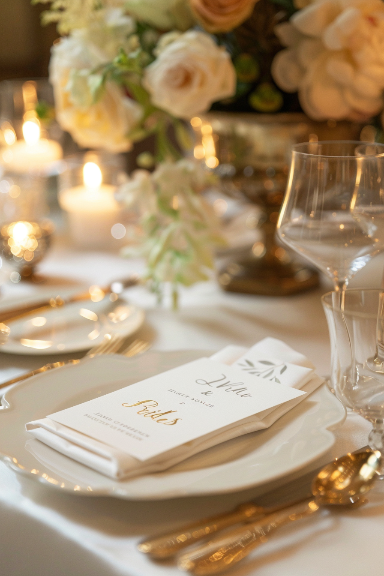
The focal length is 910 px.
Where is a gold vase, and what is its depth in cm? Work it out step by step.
Location: (263, 185)
Endpoints: (260, 114), (267, 294)
Size in the image = sqrt((267 - 260)**2 + (294 - 114)**2) = 180 px
Actual size ~ 18.6 cm
Depth = focal length * actual size / size in the image = 910 * 18.6 / 180 = 94.0 cm
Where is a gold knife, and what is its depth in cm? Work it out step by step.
Location: (231, 517)
Endpoints: (142, 552), (367, 446)
Size in the image = sqrt((367 - 142)**2 + (552 - 446)**2) = 249 px
Actual size ~ 14.9 cm
Depth = focal length * actual size / size in the image = 910 * 14.9 / 249 = 54.5 cm
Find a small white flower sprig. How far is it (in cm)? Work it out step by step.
Location: (172, 224)
Endpoints: (163, 163), (176, 308)
Size in the image = sqrt((176 - 163)**2 + (308 - 163)**2) = 146 px
Actual size ~ 14.3 cm
Depth = focal length * actual size / size in the image = 910 * 14.3 / 146 = 89.1 cm
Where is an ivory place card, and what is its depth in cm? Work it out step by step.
Location: (175, 408)
Endpoints: (47, 416), (303, 392)
Size in the image = sqrt((303 - 47)**2 + (416 - 392)**2) = 257 px
Actual size ~ 17.4 cm
Depth = focal length * actual size / size in the image = 910 * 17.4 / 257 = 61.6 cm
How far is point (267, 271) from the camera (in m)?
0.976
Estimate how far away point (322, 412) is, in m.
0.617
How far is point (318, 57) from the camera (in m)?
0.858
